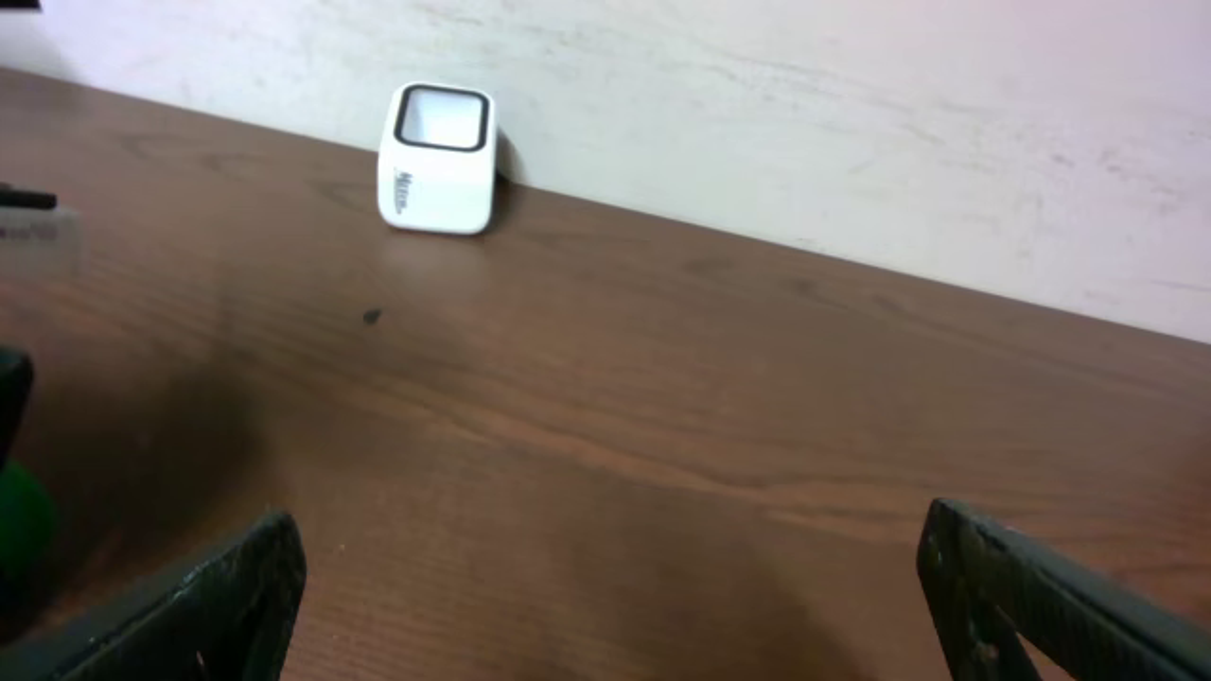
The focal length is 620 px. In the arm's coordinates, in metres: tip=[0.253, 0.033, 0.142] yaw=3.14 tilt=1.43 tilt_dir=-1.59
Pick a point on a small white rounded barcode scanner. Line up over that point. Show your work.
Small white rounded barcode scanner: at (439, 161)
Spot straight below the gripper: below the image
Error right in the image: about -0.116 m
Error up in the image: about 0.404 m
Image right, in the arm's axes = (cos(yaw), sin(yaw)) = (cos(3.14), sin(3.14)) = (-1.000, 0.002)
Image up, in the arm's axes = (-sin(yaw), cos(yaw)) = (-0.002, -1.000)
Move = error right * image right + error up * image up = -0.116 * (-1.000, 0.002) + 0.404 * (-0.002, -1.000) = (0.115, -0.404) m
Target = tip + move = (0.253, 0.033) + (0.115, -0.404) = (0.368, -0.371) m
Distance to move = sqrt(0.115^2 + (-0.404)^2) = 0.420 m
Lined up before the move (within 0.02 m)? 0.420 >= 0.02, so no
